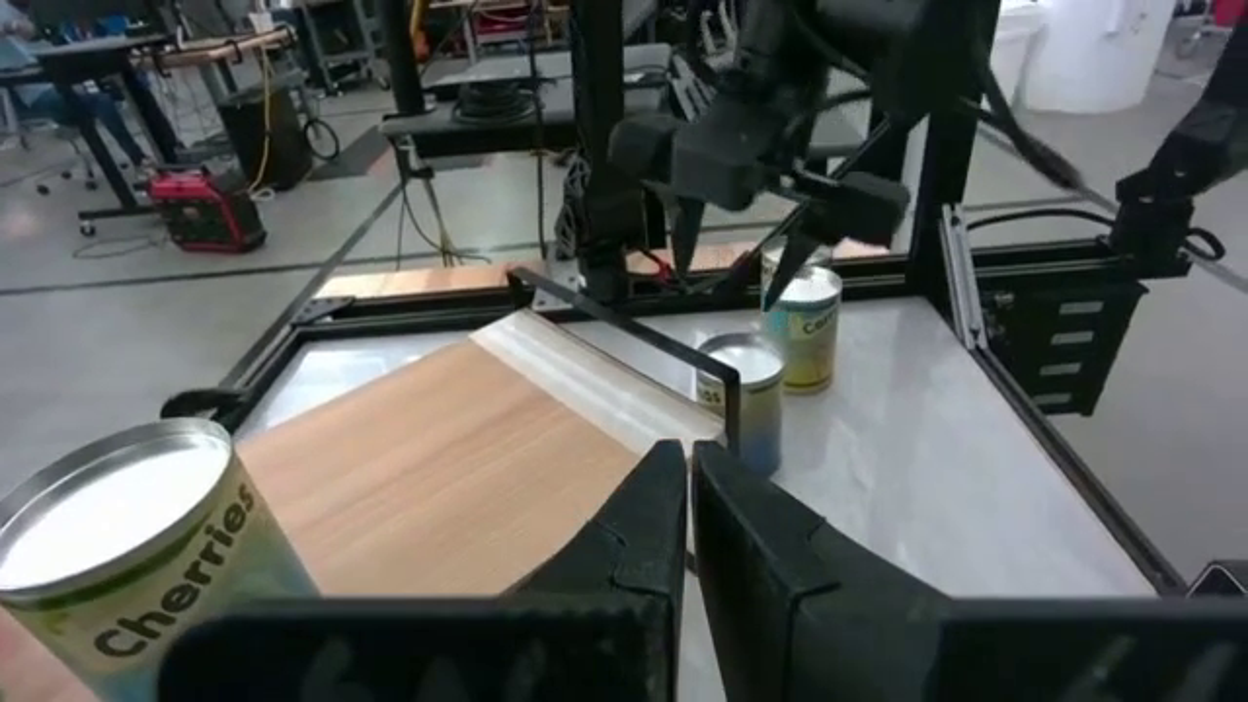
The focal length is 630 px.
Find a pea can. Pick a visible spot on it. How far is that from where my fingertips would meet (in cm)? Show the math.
Where the fingertips would meet: pixel (688, 467), depth: about 11.0 cm
Pea can: pixel (804, 314), depth: about 53.2 cm
Ahead = object depth - fingertip depth = 53.2 - 11.0 = 42.2 cm
Right of the fingertips: about 13.7 cm
Down from the fingertips: about -5.4 cm
Distance = sqrt(ahead^2 + right^2 + down^2) = sqrt(42.2^2 + 13.7^2 + (-5.4)^2) = 44.7 cm
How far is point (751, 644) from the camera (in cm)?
6.9
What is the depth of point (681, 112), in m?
1.114
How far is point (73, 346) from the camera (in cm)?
259.3
